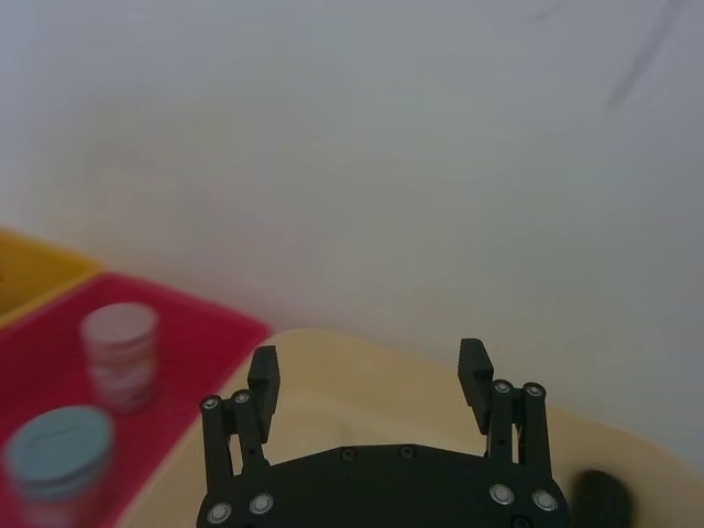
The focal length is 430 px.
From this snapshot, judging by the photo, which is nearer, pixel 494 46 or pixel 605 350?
pixel 494 46

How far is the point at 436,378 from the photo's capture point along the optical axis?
0.370 m

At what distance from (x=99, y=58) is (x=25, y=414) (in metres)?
0.313

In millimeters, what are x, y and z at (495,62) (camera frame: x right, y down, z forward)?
(101, -145, 308)

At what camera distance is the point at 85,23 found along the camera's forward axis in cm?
38.3

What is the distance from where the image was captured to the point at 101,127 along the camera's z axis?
0.425m

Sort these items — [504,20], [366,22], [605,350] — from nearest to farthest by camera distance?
[504,20] < [366,22] < [605,350]

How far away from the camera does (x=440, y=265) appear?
0.395 metres

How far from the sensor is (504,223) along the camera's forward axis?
361mm

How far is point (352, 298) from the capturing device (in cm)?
43.5

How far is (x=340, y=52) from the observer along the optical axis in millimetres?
337

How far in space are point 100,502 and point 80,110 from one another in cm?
36.2

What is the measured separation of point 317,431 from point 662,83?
1.196 feet

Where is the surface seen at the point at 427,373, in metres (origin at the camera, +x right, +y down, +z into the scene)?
(0.063, 0.093, 0.370)

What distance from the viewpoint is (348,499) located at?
101 mm

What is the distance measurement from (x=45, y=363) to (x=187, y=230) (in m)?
0.174

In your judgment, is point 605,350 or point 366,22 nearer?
point 366,22

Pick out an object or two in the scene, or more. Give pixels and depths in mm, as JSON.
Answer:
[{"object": "cream tray", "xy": [369, 354], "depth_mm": 377}]
